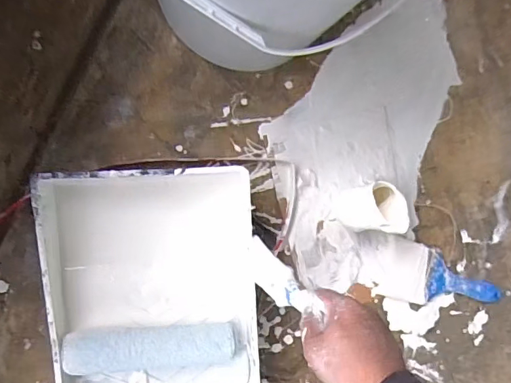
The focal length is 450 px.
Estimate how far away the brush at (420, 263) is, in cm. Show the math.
Opposite edges: (358, 256), (502, 296)
True span across the line of sight ≈ 25.1 cm
Span in pixels = √((502 − 358)² + (296 − 256)²) = 149 px
Depth = focal length × true span / span in pixels = 450 × 25.1 / 149 = 75.8 cm
